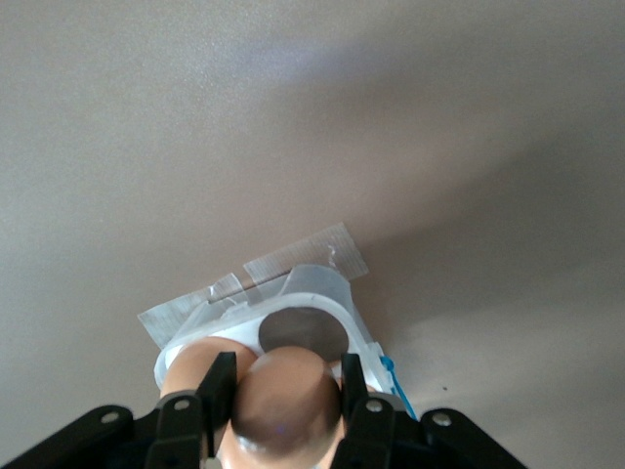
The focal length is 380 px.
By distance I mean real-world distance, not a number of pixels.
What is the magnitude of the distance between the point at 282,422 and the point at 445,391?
128mm

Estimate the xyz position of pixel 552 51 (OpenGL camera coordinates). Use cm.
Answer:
(9.3, 7.2, -14.7)

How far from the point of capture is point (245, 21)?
0.15m

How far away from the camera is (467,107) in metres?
0.16

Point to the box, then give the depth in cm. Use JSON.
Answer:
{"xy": [314, 283], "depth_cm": 17.3}

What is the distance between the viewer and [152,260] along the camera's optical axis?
200 mm

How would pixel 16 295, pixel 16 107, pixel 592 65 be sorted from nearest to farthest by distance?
1. pixel 592 65
2. pixel 16 107
3. pixel 16 295

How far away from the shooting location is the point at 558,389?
0.21 m

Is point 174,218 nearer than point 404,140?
No

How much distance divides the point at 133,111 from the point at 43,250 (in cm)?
9.7

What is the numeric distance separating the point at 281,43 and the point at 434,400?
0.675 ft

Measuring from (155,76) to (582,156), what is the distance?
188 mm

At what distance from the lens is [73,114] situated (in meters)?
0.17

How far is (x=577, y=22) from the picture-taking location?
142mm

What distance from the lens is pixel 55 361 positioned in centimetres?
23.5

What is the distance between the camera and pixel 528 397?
0.702 ft

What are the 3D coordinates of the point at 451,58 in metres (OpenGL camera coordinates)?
(0.055, 0.072, -0.151)

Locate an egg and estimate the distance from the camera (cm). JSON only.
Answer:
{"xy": [287, 409], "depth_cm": 13.0}

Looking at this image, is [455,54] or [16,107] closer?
[455,54]
